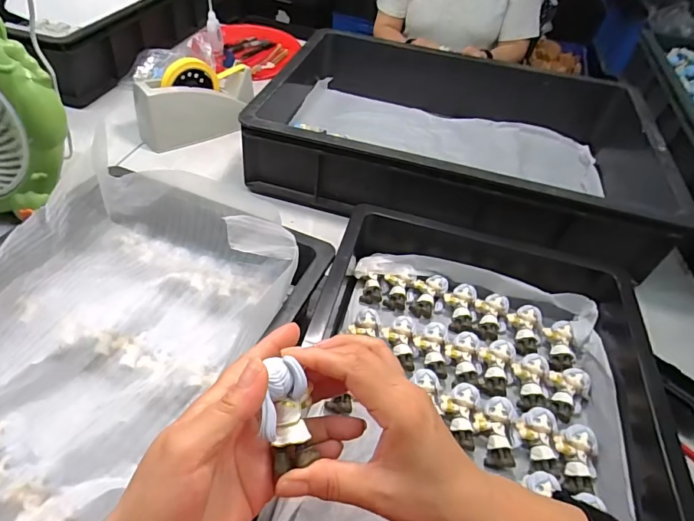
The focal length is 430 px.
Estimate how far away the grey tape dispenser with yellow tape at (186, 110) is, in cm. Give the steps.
Opposite edges: (133, 95), (253, 95)
Physical span ~ 21.1 cm
Apparent span = 253 - 133 = 120 px
Depth = focal length * physical span / apparent span = 430 * 21.1 / 120 = 75.6 cm
